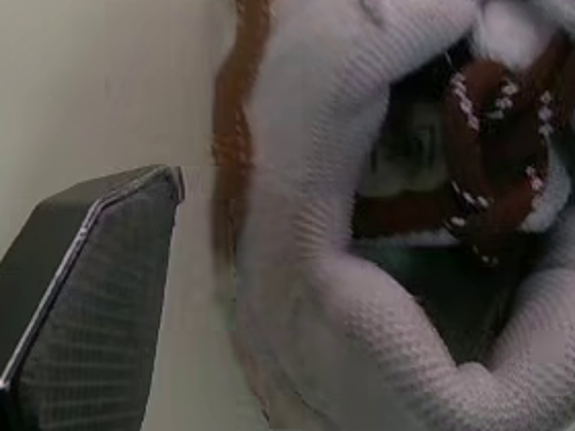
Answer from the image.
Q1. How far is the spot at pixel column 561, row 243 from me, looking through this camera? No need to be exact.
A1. Approximately 11 cm.

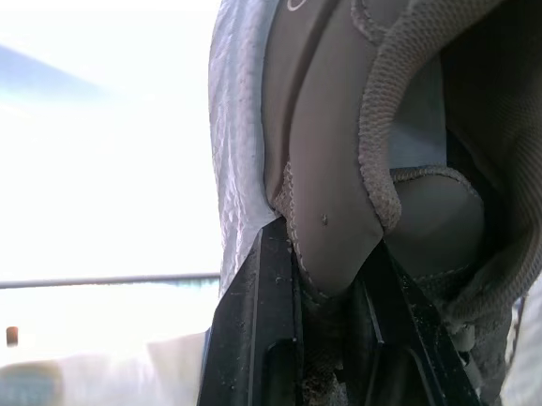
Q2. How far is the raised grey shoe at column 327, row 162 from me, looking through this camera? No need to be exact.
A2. Approximately 6 cm.

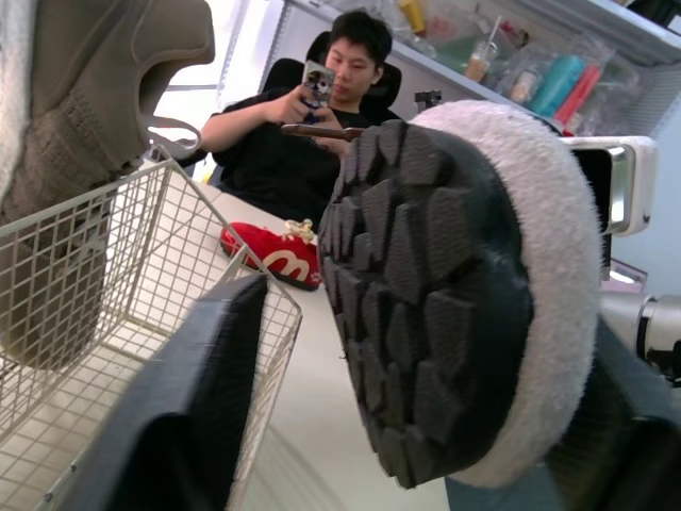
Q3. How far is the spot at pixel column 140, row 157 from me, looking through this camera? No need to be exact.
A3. Approximately 25 cm.

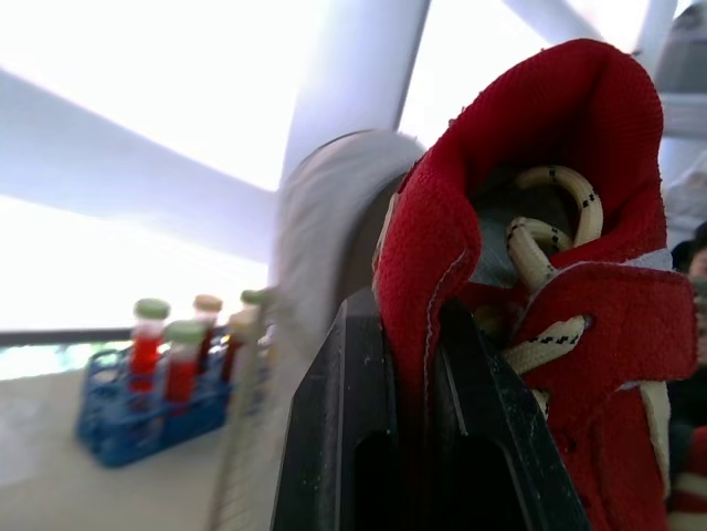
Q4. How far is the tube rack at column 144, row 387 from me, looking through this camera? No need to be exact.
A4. Approximately 45 cm.

